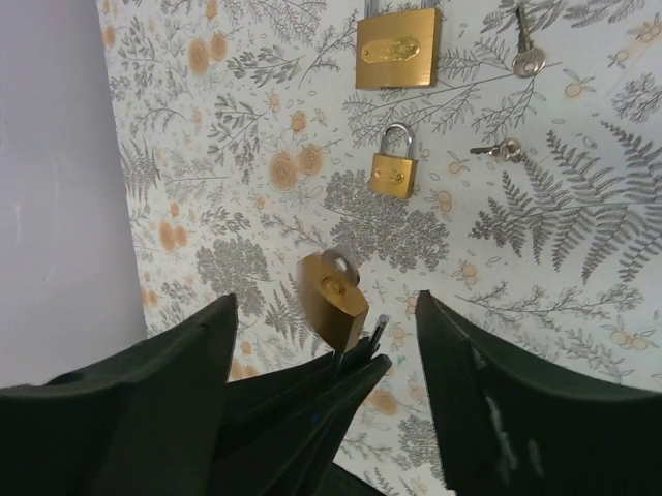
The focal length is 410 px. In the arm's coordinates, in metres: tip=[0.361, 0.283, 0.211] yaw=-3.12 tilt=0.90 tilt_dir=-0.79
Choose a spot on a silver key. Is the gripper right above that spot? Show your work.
Silver key: at (509, 150)
Spot straight below the gripper: (327, 304)
Gap right in the picture ≈ -0.004 m
Gap up in the picture ≈ 0.052 m
Picture right, in the arm's axes = (cos(yaw), sin(yaw)) = (cos(-3.12), sin(-3.12)) = (-1.000, -0.022)
Picture up, in the arm's axes = (-sin(yaw), cos(yaw)) = (0.022, -1.000)
Move = gap right × picture right + gap up × picture up = -0.004 × (-1.000, -0.022) + 0.052 × (0.022, -1.000) = (0.005, -0.052) m
Goal = tip + move = (0.361, 0.283) + (0.005, -0.052) = (0.366, 0.231) m
Length of the move = √(0.005² + (-0.052)²) = 0.052 m
Lined up (within 0.02 m)? 0.052 ≥ 0.02, so no
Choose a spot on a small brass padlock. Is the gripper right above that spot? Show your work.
Small brass padlock: at (334, 304)
Spot straight below the gripper: (327, 304)
Gap right in the picture ≈ 0.008 m
Gap up in the picture ≈ 0.004 m
Picture right, in the arm's axes = (cos(yaw), sin(yaw)) = (cos(-3.12), sin(-3.12)) = (-1.000, -0.022)
Picture up, in the arm's axes = (-sin(yaw), cos(yaw)) = (0.022, -1.000)
Move = gap right × picture right + gap up × picture up = 0.008 × (-1.000, -0.022) + 0.004 × (0.022, -1.000) = (-0.008, -0.004) m
Goal = tip + move = (0.361, 0.283) + (-0.008, -0.004) = (0.353, 0.279) m
Length of the move = √((-0.008)² + (-0.004)²) = 0.009 m
Lined up (within 0.02 m)? 0.009 < 0.02, so yes
